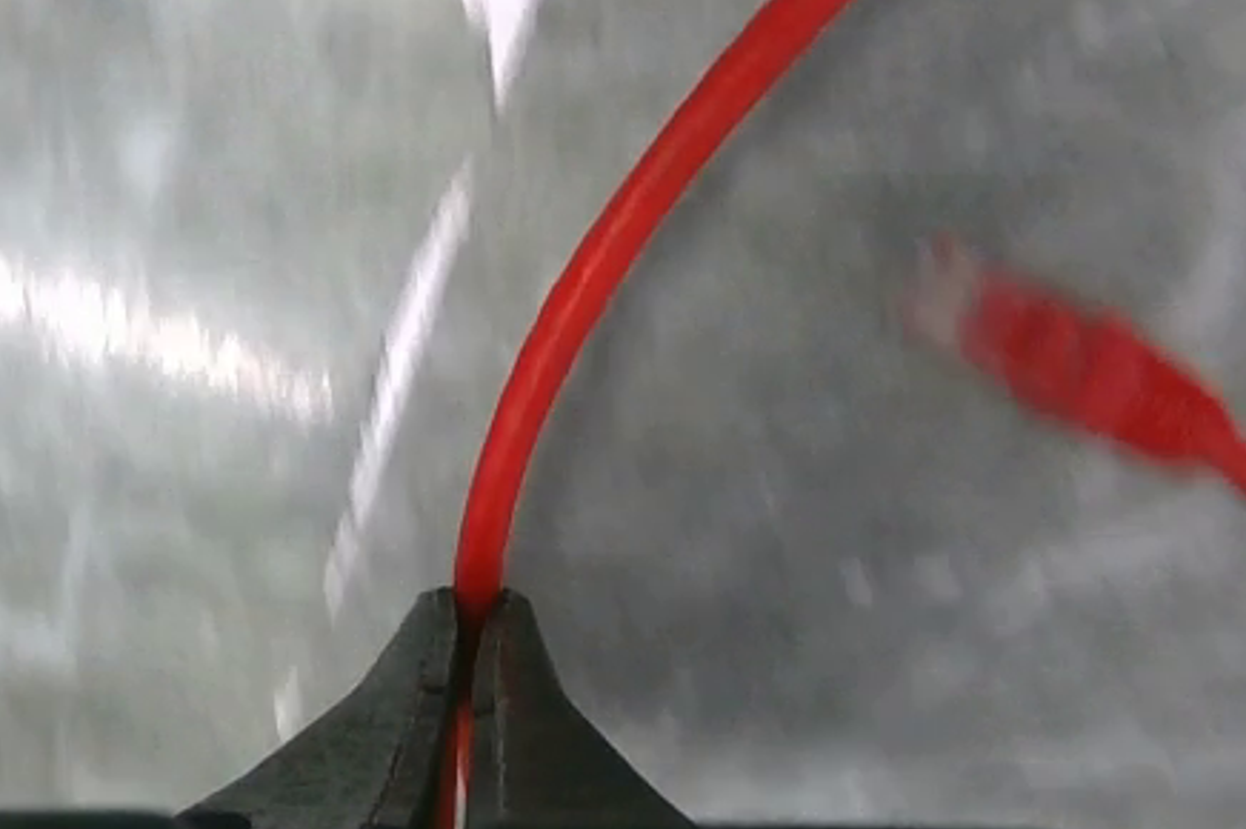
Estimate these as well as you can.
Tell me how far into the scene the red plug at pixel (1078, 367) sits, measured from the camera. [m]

0.138 metres.

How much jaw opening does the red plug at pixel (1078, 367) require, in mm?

14 millimetres.

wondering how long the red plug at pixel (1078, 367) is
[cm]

4.7 centimetres.

